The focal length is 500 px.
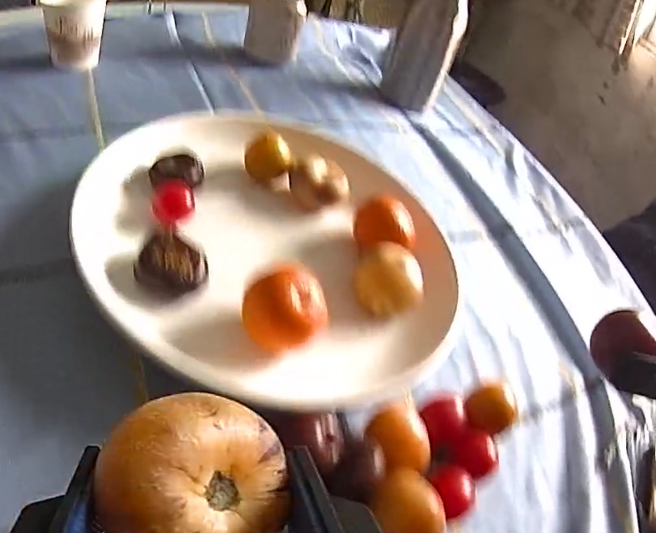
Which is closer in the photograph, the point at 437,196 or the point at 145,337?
the point at 145,337

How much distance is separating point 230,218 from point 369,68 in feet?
1.333

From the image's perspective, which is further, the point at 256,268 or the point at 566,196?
the point at 566,196

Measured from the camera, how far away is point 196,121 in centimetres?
37.1

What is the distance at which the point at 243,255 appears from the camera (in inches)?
12.75

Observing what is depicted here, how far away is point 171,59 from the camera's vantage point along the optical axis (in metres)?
0.519

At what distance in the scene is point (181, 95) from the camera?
464 millimetres

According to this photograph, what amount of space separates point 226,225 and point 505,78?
1.736 metres

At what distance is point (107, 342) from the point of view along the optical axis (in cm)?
25.7

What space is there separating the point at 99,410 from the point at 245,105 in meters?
0.347

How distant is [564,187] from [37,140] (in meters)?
1.689

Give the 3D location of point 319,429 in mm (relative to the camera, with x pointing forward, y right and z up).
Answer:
(226, -2, -76)

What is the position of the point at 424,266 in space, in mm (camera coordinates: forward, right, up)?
(358, 70, 1)

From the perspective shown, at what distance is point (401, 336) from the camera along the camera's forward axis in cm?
31.4

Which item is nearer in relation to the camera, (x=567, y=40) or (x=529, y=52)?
(x=567, y=40)

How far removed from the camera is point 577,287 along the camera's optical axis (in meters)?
0.456

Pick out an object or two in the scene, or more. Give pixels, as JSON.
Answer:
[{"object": "white plate", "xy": [113, 291]}]

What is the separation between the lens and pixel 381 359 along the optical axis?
29.7cm
